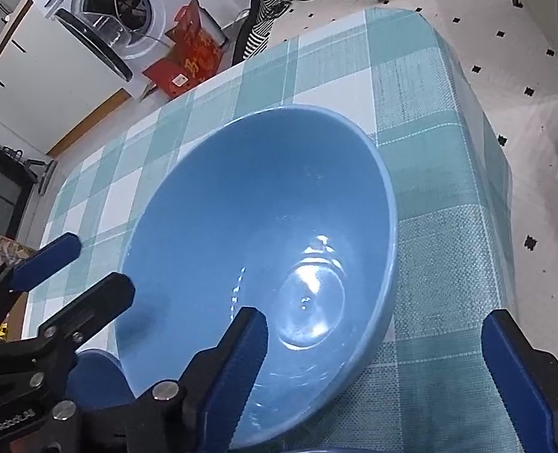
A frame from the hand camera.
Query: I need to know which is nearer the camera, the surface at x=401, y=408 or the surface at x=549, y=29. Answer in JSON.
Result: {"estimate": "surface at x=401, y=408"}
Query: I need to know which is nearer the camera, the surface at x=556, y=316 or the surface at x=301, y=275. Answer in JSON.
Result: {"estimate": "surface at x=301, y=275"}
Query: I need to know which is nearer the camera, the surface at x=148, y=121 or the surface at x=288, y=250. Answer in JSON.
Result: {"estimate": "surface at x=288, y=250"}
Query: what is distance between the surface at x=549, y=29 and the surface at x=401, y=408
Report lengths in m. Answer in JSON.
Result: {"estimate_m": 0.725}
